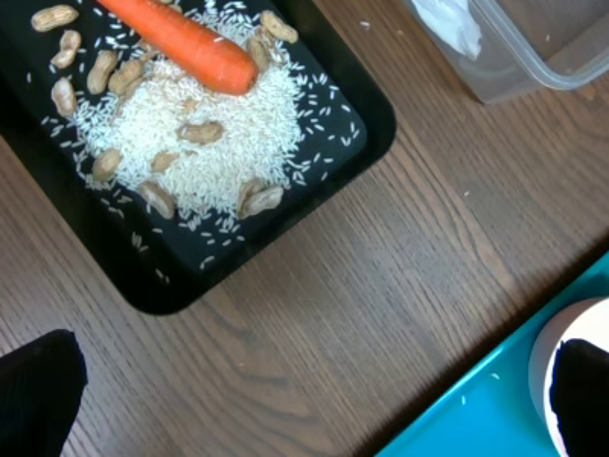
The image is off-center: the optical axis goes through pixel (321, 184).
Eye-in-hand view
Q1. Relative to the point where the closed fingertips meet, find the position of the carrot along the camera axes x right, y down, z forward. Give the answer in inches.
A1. -2.4, -4.2, 7.5

